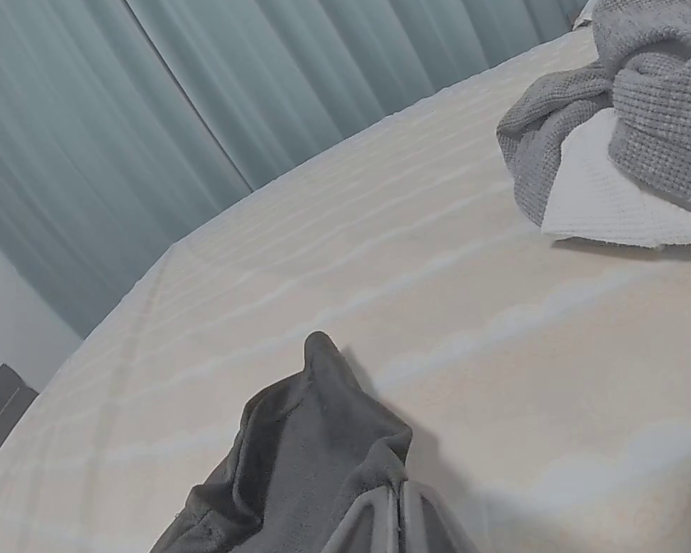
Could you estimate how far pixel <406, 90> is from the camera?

1.198 metres

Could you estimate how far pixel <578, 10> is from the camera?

1.003 metres

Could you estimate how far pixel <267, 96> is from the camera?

1.252 metres

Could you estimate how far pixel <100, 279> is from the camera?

1.838 metres

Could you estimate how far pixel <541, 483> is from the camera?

0.096 metres

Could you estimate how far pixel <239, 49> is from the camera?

1.168 metres

